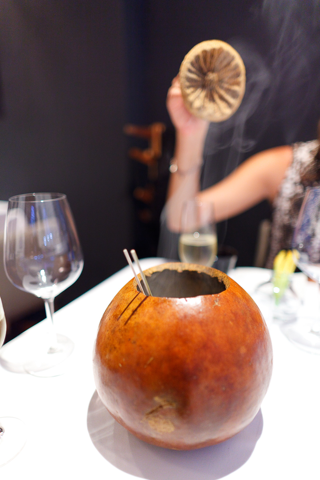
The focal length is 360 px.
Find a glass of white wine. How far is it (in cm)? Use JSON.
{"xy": [198, 233], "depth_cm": 78.6}
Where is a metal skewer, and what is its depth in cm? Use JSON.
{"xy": [133, 270], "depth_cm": 35.4}
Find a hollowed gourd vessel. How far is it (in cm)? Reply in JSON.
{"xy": [183, 358], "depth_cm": 29.7}
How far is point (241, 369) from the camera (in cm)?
30.9
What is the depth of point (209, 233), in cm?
78.1
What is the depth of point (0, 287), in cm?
62.4
